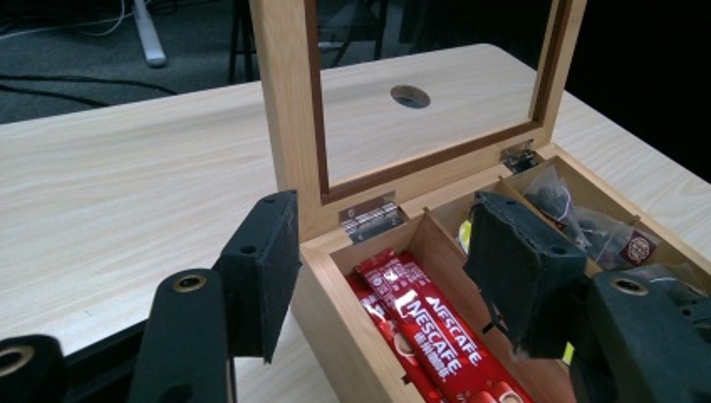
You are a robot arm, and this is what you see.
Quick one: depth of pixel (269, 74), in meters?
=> Its depth is about 0.144 meters.
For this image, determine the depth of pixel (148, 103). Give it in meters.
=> The depth is 0.350 meters.
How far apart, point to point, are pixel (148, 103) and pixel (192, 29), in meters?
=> I'd say 1.624 meters.
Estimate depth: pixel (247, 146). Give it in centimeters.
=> It's about 33.3 centimeters away.
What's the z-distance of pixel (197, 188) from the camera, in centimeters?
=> It's 29.2 centimeters away.
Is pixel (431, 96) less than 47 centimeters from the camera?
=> Yes
